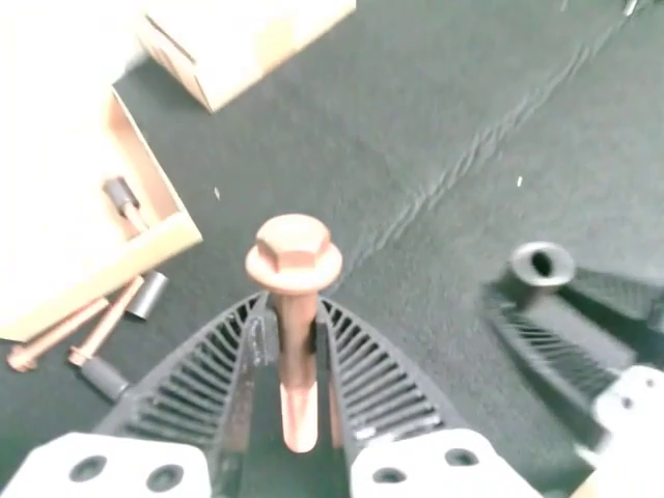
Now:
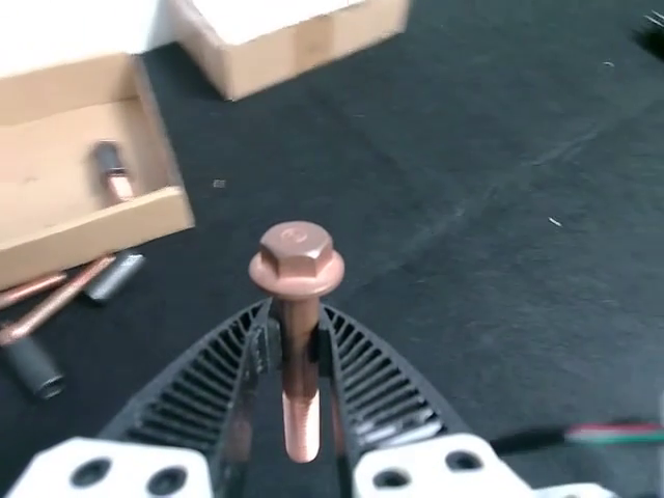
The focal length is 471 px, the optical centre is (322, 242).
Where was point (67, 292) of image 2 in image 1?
[115, 314]
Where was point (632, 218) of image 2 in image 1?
[592, 164]
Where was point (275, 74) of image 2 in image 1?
[249, 76]
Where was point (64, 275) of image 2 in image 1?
[107, 301]
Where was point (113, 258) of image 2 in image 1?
[143, 280]
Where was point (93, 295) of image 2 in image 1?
[137, 312]
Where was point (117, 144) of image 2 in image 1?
[123, 177]
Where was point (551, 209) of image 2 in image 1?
[517, 169]
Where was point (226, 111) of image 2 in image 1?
[210, 120]
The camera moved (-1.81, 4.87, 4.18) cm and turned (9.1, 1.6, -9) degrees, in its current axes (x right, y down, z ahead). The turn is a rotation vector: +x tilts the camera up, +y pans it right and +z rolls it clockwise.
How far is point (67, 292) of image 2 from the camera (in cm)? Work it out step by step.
Match in image 1: (115, 314)
Lens distortion: small
Without the rotation = (115, 314) rotated by (-9.1, -1.6, 9) degrees = (77, 358)
Shift in y = 358 - 292 = 66 px
Pixels from centre = 358 - 242 = 116 px
Depth = (focal length * move down - pixels from centre * move ahead) / shift = (471 * 4.87 - 116 * 4.18) / 66 = (2293.77 - 484.88) / 66 = 1808.89 / 66 = 27.4 cm
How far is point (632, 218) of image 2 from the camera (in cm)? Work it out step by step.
Match in image 1: (592, 164)
Lens distortion: small
Without the rotation = (592, 164) rotated by (-9.1, -1.6, 9) degrees = (576, 281)
Shift in y = 281 - 218 = 63 px
Pixels from centre = 281 - 242 = 39 px
Depth = (focal length * move down - pixels from centre * move ahead) / shift = (471 * 4.87 - 39 * 4.18) / 63 = (2293.77 - 163.02) / 63 = 2130.75 / 63 = 33.8 cm
